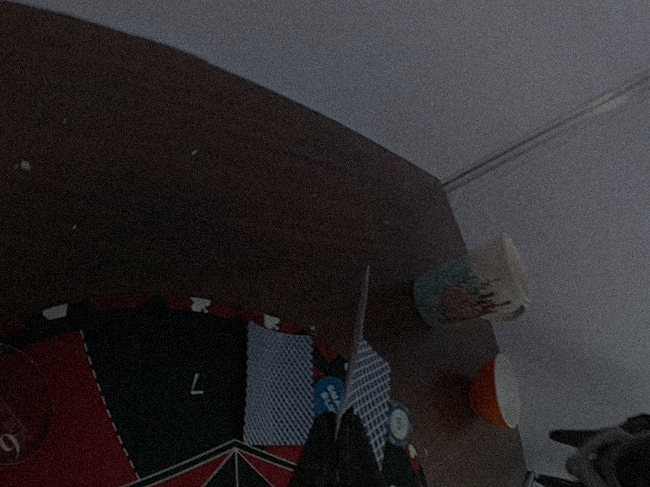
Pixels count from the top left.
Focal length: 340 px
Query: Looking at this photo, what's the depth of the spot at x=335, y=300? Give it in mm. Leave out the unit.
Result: 322
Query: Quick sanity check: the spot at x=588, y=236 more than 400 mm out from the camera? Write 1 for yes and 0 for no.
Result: 1
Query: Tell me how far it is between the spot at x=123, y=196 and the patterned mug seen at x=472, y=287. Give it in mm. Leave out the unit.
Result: 364
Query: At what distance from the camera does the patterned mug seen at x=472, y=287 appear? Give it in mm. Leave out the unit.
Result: 380
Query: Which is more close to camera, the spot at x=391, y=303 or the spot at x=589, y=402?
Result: spot at x=391, y=303
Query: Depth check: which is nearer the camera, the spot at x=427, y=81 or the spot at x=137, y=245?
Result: spot at x=137, y=245
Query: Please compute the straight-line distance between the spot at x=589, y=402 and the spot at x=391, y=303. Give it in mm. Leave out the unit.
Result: 548
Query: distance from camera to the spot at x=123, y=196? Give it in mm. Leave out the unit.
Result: 200
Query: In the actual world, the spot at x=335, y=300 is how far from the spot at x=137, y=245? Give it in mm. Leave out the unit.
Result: 186
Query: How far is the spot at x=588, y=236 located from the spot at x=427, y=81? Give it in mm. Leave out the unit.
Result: 474
